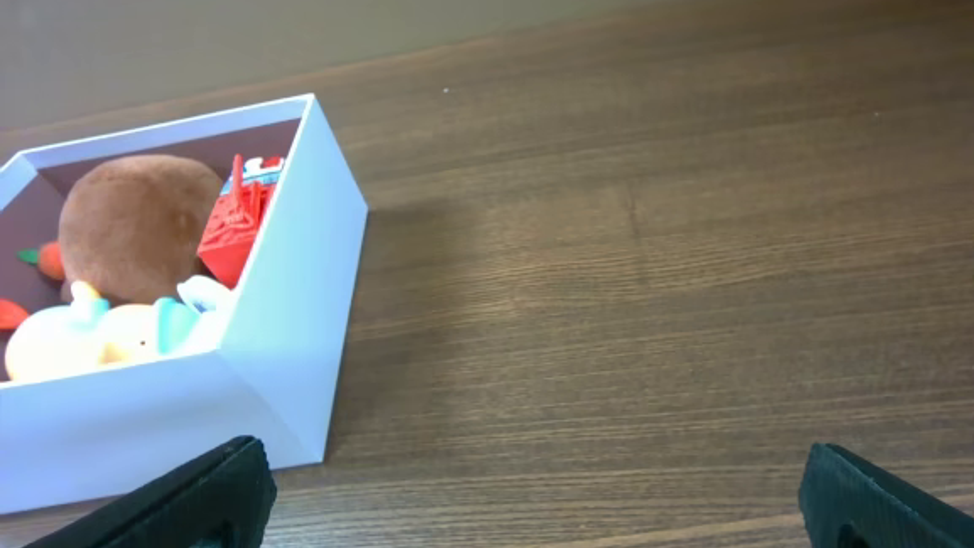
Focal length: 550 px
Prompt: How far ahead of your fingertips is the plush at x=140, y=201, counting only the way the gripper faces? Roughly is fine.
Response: That'd be 20 centimetres.

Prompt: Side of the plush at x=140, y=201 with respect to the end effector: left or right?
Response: The answer is left.

